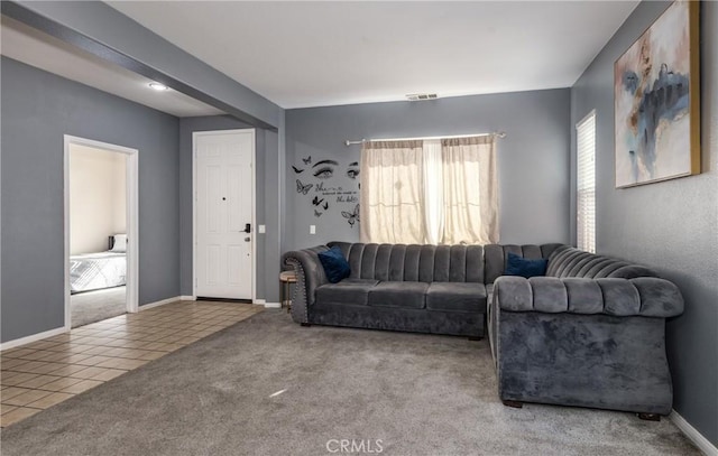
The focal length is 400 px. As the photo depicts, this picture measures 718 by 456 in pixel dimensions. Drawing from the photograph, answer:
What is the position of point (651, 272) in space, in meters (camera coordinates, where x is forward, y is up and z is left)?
(2.40, -0.27, -1.73)

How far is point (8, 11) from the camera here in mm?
2162

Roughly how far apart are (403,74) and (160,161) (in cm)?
352

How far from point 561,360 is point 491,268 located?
208 cm

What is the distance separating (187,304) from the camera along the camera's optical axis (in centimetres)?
558

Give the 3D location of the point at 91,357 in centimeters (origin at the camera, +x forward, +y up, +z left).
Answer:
(340, -109, 225)

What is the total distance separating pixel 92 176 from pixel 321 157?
5.34 m

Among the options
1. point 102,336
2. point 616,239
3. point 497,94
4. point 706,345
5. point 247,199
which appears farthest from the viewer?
point 247,199

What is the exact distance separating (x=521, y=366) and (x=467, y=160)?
2.88 m

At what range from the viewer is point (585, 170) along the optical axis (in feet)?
13.5

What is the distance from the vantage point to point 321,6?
2.77 meters

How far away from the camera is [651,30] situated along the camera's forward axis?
8.18 ft

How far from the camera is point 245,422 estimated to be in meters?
2.32

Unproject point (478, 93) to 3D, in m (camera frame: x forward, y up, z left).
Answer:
(4.77, 1.58, -1.41)

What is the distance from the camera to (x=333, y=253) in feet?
15.1

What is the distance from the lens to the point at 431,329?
3.95 meters

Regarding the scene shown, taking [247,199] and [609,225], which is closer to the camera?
[609,225]

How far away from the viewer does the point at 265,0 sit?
271 cm

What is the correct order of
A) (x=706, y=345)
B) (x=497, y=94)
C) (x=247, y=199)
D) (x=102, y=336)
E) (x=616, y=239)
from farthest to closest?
(x=247, y=199)
(x=497, y=94)
(x=102, y=336)
(x=616, y=239)
(x=706, y=345)

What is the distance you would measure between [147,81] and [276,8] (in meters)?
2.24

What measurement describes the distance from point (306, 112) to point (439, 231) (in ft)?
7.65
